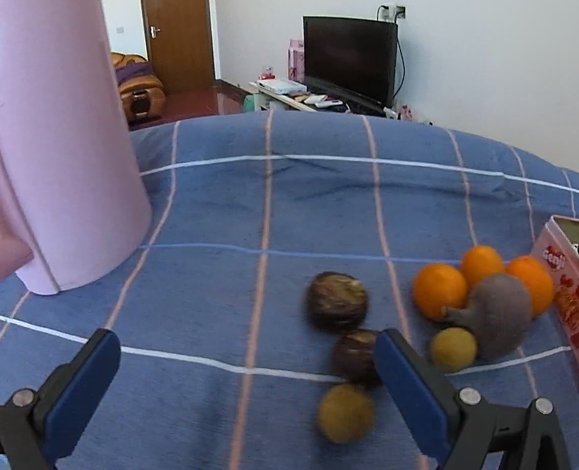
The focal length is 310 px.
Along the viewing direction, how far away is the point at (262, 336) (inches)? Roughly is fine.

6 in

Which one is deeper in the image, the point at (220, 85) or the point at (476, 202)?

the point at (220, 85)

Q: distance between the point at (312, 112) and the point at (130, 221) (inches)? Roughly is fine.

7 in

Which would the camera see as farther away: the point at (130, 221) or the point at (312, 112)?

the point at (312, 112)

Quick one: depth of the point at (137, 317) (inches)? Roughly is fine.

6 in

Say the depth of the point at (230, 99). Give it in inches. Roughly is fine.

131 in

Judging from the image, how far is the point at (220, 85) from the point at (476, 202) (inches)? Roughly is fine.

166 in

